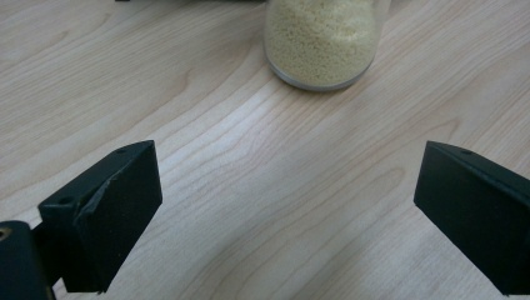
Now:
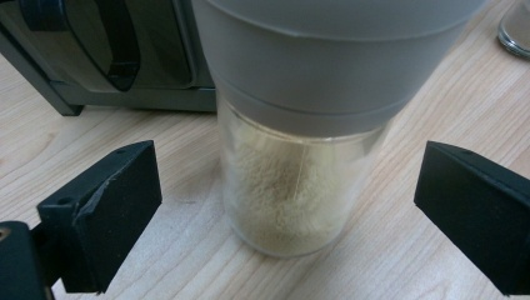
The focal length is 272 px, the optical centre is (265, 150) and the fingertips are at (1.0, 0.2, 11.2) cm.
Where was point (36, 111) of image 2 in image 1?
out of view
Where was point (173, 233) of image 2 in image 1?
[215, 81]
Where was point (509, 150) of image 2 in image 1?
[519, 37]
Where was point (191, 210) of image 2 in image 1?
[232, 66]
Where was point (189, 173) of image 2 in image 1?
[229, 40]
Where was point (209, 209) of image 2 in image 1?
[248, 65]
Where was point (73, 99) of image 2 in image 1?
out of view
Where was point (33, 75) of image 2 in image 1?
out of view
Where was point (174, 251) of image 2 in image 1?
[219, 92]
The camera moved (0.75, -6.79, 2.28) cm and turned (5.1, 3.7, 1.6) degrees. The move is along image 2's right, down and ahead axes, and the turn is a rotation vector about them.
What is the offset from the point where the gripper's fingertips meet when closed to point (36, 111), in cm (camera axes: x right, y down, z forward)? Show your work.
Same point in image 1: out of view, so can't triangulate
Depth ≈ 18.4 cm
Right of the camera = (x - centre x) · depth / focal length = (36 - 265) · 18.4 / 272 = -15.5 cm
Down from the camera = (y - centre y) · depth / focal length = (111 - 150) · 18.4 / 272 = -2.6 cm
From the fingertips = (right, down, depth) - fingertips = (-15.5, -2.6, 18.4) - (1.0, 0.2, 11.2) = (-16.5, -2.8, 7.2) cm
Between the fingers? no
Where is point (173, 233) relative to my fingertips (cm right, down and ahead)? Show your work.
Same point in image 1: (215, 81)
Lens distortion: small
Corrected for the turn = (215, 81) rotated by (-5.1, -3.7, -1.6) degrees = (196, 107)
Parallax in y = 107 - 233 = -126 px
Pixels from centre = 107 - 150 = -43 px
Depth = (focal length · move down - pixels from centre · move ahead) / parallax = (272 · (-6.79) - (-43) · 2.28) / (-126) = (-1846.88 - (-98.04)) / (-126) = -1748.84 / (-126) = 13.9 cm
Right of the camera = (x - centre x) · depth / focal length = (173 - 265) · 13.9 / 272 = -4.7 cm
Down from the camera = (y - centre y) · depth / focal length = (233 - 150) · 13.9 / 272 = 4.2 cm
From the fingertips = (right, down, depth) - fingertips = (-4.7, 4.2, 13.9) - (1.0, 0.2, 11.2) = (-5.7, 4.0, 2.7) cm
Between the fingers? no
